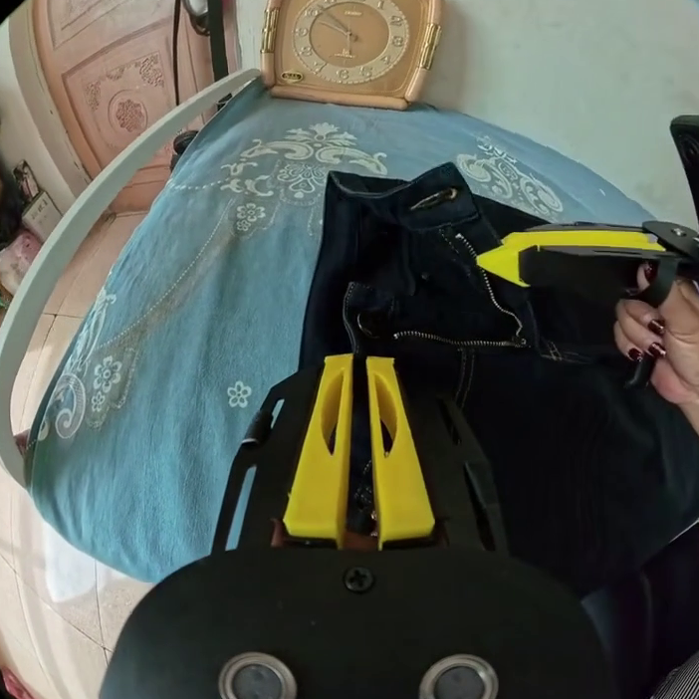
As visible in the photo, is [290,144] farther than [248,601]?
Yes

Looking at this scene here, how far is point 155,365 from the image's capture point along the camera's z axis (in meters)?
0.223

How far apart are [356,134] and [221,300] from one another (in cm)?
39.8

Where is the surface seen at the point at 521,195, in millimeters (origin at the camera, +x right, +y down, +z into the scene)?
(302, -280, 402)

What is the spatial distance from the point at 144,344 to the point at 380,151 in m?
0.443

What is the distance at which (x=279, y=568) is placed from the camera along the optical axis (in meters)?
0.046

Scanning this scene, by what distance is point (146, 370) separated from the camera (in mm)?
220

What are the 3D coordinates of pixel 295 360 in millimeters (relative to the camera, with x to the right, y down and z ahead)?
(-47, 9, 239)

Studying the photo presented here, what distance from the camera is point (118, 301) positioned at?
0.812 feet

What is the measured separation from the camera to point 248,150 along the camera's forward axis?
0.376 m

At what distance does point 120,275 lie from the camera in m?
0.262

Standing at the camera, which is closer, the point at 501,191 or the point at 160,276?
the point at 160,276

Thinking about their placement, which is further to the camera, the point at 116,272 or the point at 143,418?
the point at 116,272

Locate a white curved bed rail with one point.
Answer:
[48,261]

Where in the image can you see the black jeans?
(475, 419)

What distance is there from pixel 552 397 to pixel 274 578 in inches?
10.92

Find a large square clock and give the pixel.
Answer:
(349,37)

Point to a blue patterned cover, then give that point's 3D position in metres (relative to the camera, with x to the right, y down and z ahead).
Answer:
(195,298), at (-0.154, -0.053, 0.257)

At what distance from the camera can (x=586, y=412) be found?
0.725 ft

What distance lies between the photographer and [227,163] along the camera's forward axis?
14.02 inches

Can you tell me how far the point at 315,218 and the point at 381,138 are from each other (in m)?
0.265
